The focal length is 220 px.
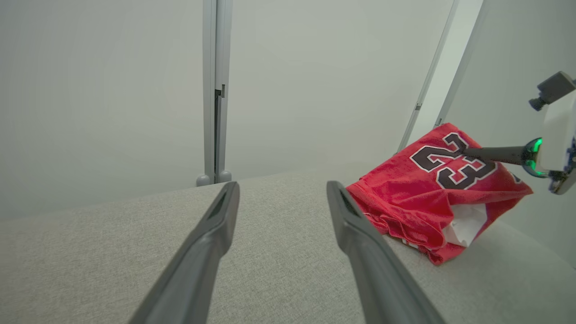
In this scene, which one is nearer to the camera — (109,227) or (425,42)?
(109,227)

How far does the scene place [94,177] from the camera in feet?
1.669

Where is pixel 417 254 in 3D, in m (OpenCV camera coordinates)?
(0.172, 0.109, 0.286)

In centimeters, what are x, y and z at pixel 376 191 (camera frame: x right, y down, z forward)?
(14.2, 3.2, 35.1)

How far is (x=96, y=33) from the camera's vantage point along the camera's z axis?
16.03 inches

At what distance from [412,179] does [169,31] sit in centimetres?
56.4

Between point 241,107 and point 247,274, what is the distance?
52.6 centimetres

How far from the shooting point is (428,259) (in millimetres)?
281

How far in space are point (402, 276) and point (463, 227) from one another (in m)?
0.311

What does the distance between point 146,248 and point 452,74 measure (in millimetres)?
1291

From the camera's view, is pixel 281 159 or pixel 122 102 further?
pixel 281 159

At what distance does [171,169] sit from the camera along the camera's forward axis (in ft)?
1.990

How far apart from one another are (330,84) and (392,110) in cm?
42.2

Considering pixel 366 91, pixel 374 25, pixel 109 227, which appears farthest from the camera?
pixel 366 91

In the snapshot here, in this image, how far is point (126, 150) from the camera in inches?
20.63

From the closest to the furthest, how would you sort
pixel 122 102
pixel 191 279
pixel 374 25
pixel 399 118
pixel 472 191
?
pixel 191 279
pixel 472 191
pixel 122 102
pixel 374 25
pixel 399 118

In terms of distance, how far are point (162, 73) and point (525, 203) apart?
4.287ft

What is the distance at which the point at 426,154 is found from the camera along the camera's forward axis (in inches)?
13.40

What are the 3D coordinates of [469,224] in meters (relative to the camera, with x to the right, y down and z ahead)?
(0.249, 0.072, 0.293)

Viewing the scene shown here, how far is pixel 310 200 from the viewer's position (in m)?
0.370

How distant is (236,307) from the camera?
19.2 cm

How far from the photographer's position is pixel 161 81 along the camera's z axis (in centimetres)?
50.4

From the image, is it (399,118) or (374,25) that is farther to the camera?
(399,118)
